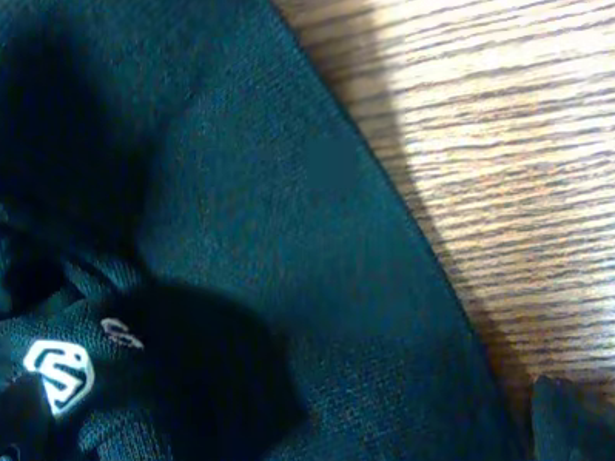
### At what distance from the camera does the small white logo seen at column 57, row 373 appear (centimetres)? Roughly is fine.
10 cm

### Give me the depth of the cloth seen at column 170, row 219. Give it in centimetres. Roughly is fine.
11 cm

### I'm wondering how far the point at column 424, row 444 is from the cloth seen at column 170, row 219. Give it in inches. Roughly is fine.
3 in

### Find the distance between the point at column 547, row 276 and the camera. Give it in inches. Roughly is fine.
4 in

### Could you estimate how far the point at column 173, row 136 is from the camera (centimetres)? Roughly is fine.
10 cm

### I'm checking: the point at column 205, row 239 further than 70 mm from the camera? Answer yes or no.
yes

